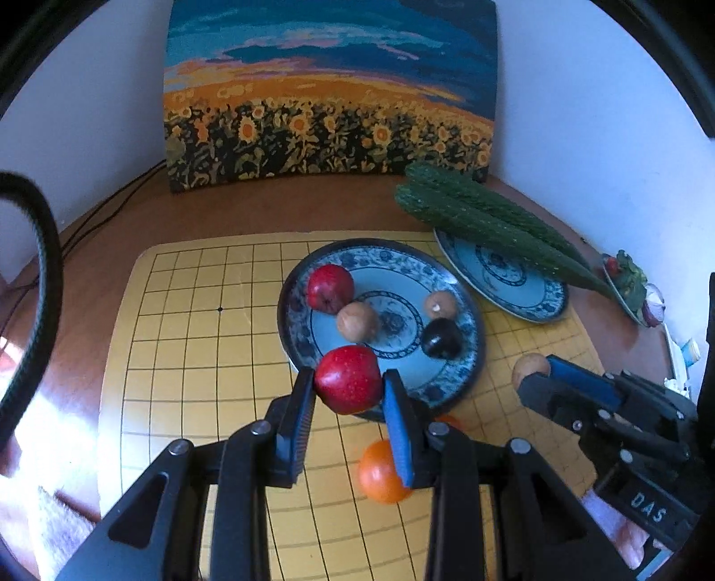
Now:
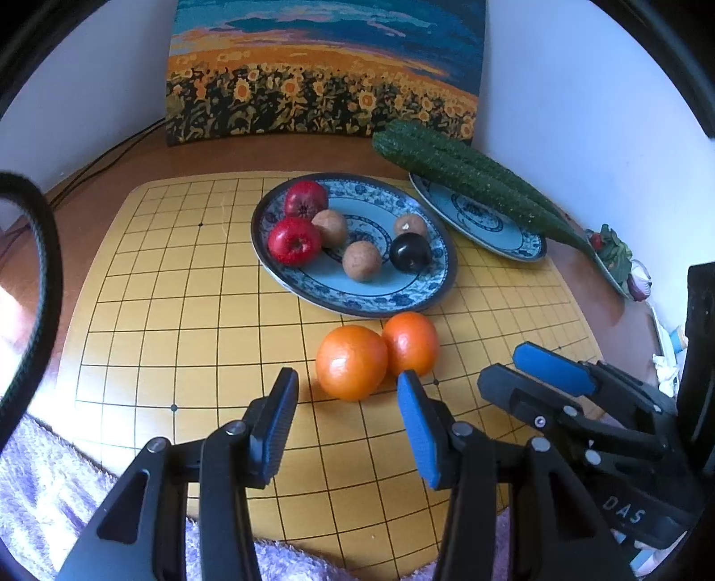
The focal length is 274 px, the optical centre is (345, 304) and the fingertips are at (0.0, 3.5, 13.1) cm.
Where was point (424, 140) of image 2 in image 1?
[447, 188]
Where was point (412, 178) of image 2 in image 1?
[437, 234]
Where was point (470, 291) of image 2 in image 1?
[496, 364]
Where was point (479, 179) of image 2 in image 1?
[505, 234]
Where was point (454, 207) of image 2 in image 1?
[479, 262]
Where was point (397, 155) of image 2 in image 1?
[422, 213]
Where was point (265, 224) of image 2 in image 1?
[291, 314]
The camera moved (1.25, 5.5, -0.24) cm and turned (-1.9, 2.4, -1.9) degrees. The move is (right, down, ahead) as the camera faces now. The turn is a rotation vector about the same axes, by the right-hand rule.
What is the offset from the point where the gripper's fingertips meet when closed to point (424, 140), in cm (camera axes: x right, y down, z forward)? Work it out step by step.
Same point in image 1: (447, 188)
Lens distortion: too large to triangulate
Depth by eye ≈ 25.7 cm
Right of the camera ≈ 8.9 cm
Down from the camera ≈ -18.4 cm
From the fingertips = (right, down, depth) − fingertips = (8.9, -18.4, 25.7) − (0.0, 3.5, 13.1) = (8.9, -21.9, 12.6) cm
Between the fingers? no
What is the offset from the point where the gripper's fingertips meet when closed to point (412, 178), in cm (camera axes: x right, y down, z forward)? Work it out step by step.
Same point in image 1: (437, 234)
Lens distortion: too large to triangulate
Depth by eye ≈ 24.5 cm
Right of the camera ≈ 6.7 cm
Down from the camera ≈ -12.5 cm
From the fingertips = (right, down, depth) − fingertips = (6.7, -12.5, 24.5) − (0.0, 3.5, 13.1) = (6.7, -16.0, 11.4) cm
Between the fingers? no
